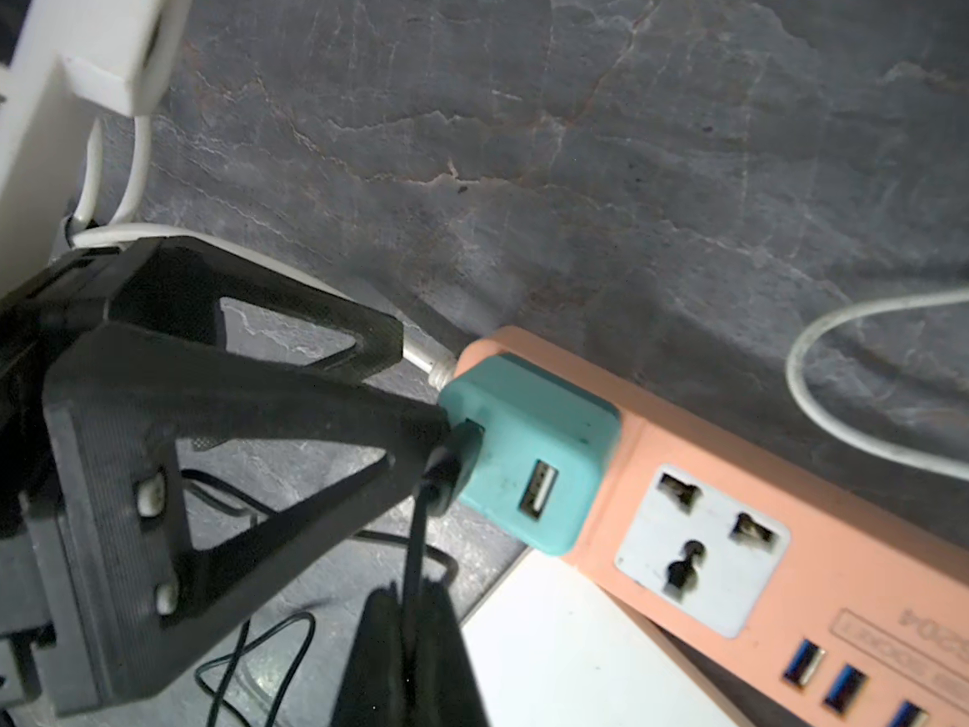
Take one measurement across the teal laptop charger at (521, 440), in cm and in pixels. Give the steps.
True size ≈ 3.9 cm
Edges: (485, 514), (553, 376)
Size in the image = √((553 − 485)² + (514 − 376)²) = 154 px
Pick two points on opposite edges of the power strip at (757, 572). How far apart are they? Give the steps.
True size ≈ 5.3 cm
Edges: (705, 655), (818, 479)
Size in the image = √((818 − 705)² + (655 − 479)²) = 209 px
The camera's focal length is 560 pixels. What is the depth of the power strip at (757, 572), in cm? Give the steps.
Distance from the camera = focal length × true size ÷ size in the image = 560 × 5.3 ÷ 209 = 14.2 cm
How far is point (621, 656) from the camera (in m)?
0.179
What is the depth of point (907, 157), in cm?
15.1
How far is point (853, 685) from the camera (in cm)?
14.0
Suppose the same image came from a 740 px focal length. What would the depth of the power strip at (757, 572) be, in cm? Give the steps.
Distance from the camera = focal length × true size ÷ size in the image = 740 × 5.3 ÷ 209 = 18.8 cm
